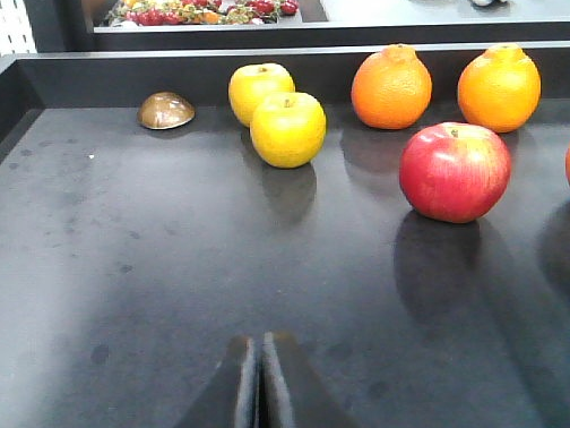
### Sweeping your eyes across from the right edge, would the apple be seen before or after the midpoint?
before

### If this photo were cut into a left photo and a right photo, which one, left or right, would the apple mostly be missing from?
left

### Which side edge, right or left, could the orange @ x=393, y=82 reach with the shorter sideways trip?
right

